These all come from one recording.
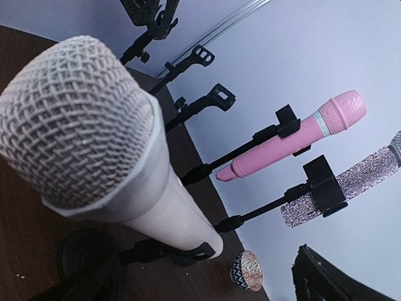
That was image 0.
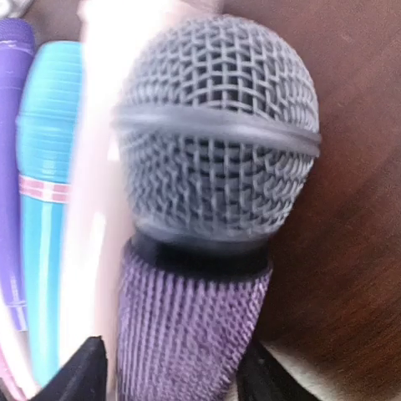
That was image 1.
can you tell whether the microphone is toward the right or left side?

left

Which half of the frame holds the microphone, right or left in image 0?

right

